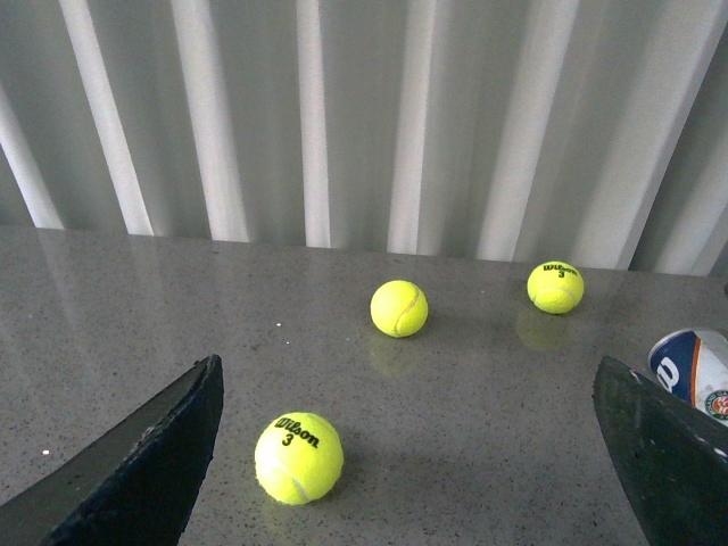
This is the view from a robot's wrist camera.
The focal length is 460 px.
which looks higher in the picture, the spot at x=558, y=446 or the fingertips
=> The fingertips are higher in the picture.
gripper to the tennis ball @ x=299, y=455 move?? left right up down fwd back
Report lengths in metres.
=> The tennis ball @ x=299, y=455 is 0.055 m left, 0.206 m down and 0.144 m forward.
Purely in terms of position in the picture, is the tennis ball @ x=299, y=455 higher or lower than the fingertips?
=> The tennis ball @ x=299, y=455 is lower in the picture.
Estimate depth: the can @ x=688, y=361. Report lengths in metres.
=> The camera is 0.418 m from the can @ x=688, y=361.
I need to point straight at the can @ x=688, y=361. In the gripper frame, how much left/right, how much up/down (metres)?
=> The sideways and vertical offset from the gripper's axis to the can @ x=688, y=361 is 0.294 m right and 0.205 m down.
